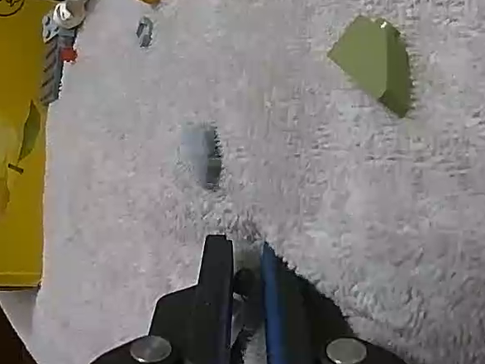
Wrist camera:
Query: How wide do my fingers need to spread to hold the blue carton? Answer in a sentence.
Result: No blue carton in view, so I can't say.
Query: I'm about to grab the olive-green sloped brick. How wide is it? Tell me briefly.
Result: Around 1.5 cm, I'd say.
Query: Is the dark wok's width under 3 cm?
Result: The camera can't see the dark wok from here.
